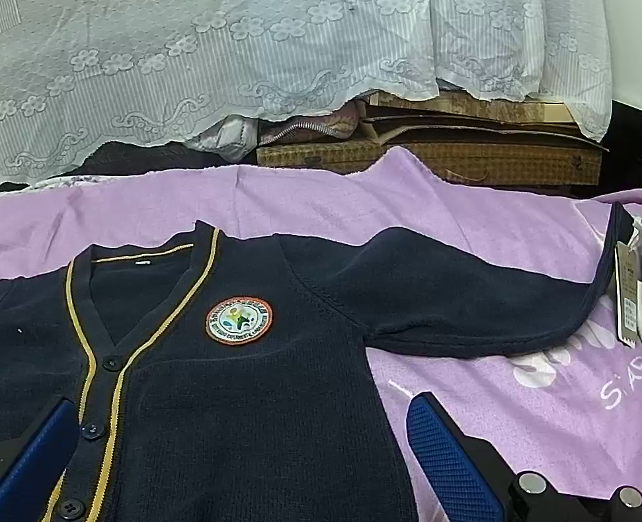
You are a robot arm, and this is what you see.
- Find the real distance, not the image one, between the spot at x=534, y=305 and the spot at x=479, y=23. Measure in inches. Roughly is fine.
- 19 inches
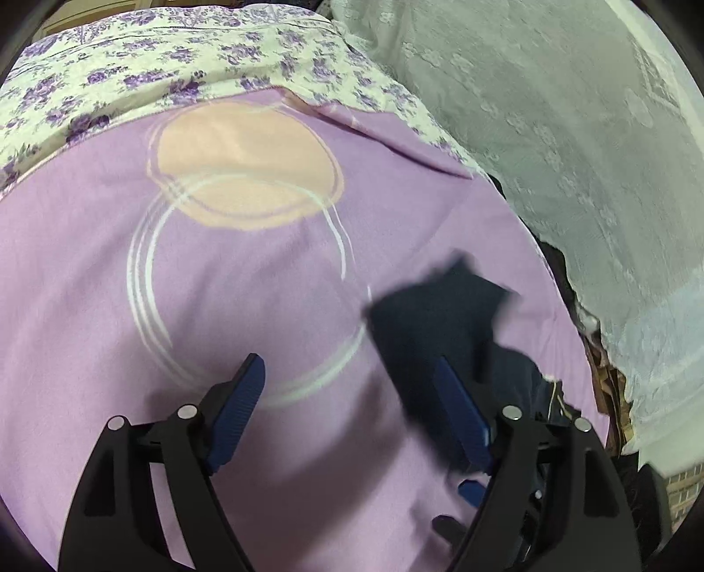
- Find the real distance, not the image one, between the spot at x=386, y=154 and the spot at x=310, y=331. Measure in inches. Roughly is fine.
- 9 inches
